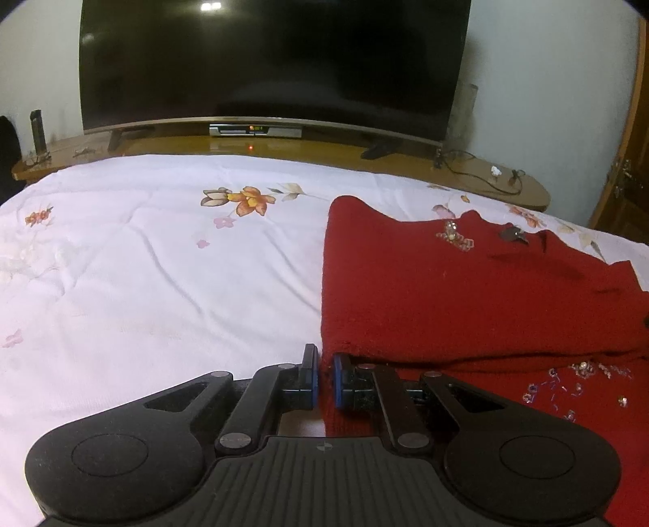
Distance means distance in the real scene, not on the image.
As the crow flies, pixel <132, 170> to pixel <226, 213> is 0.190 m.
Looking through the camera, pixel <214, 252> is about 0.212 m away.
From where the picture was taken, pixel <248, 294> is about 0.185 m away.
Straight-line distance, pixel <501, 230> to pixel <214, 252>: 0.303 m.
The image puts pixel <501, 230> at a depth of 0.307 m.
The distance between the camera and pixel <226, 213> comes out to 0.256 m.
The range from the camera to pixel <132, 170> is 0.318 m.
In camera coordinates, pixel <181, 138> has a depth of 0.808 m.
